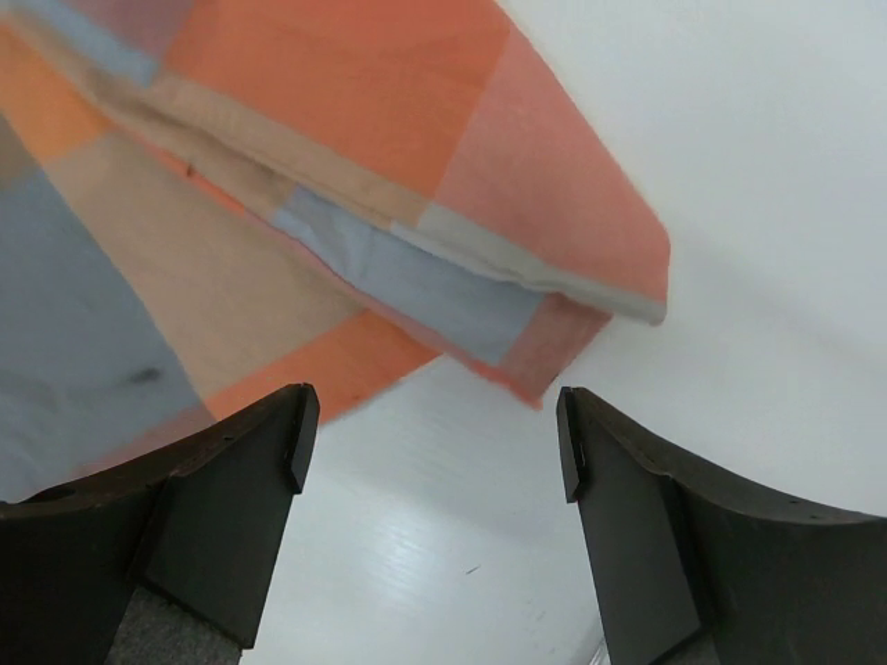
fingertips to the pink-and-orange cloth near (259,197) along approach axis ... 92 millimetres
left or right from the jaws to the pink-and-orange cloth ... left
